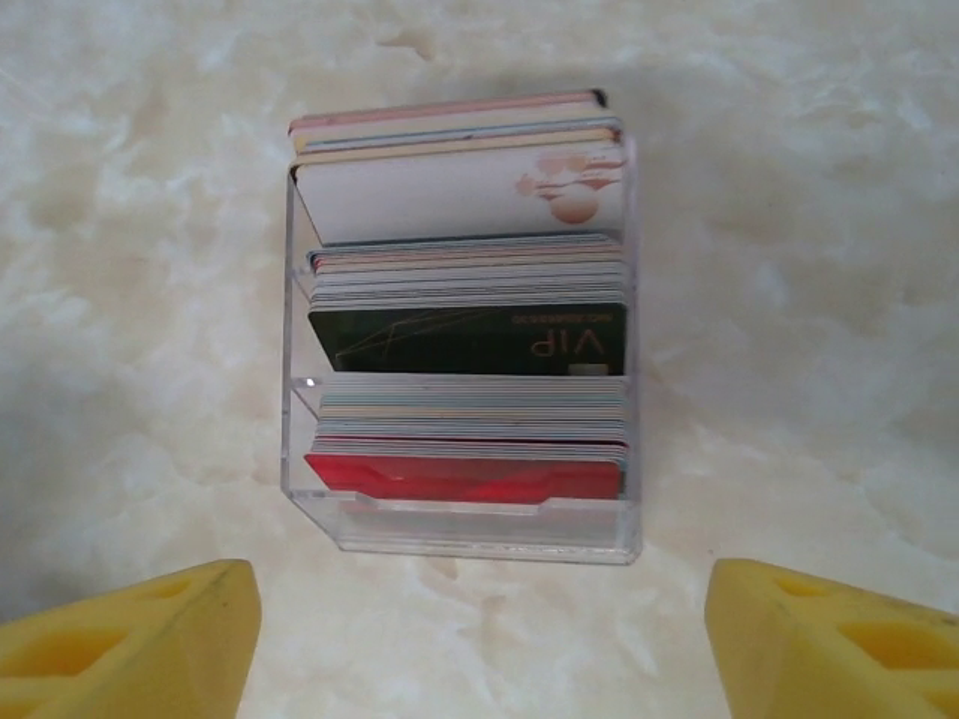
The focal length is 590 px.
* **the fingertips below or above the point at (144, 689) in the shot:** above
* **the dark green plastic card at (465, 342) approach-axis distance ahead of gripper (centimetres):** 7.9
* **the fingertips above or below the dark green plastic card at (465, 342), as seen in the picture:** below
